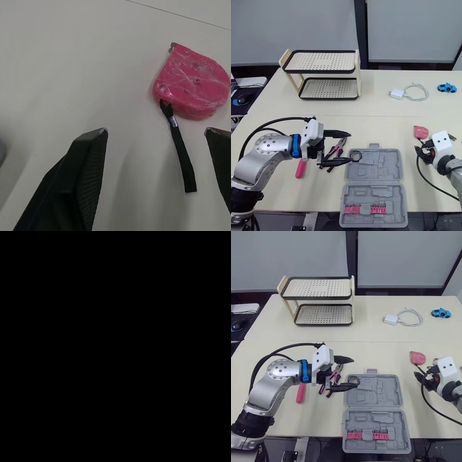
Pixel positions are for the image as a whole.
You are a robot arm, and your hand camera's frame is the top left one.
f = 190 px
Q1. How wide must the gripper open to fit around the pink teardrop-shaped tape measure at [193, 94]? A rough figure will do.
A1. about 6 centimeters

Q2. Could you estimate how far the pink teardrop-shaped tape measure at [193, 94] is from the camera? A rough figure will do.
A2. about 15 centimeters

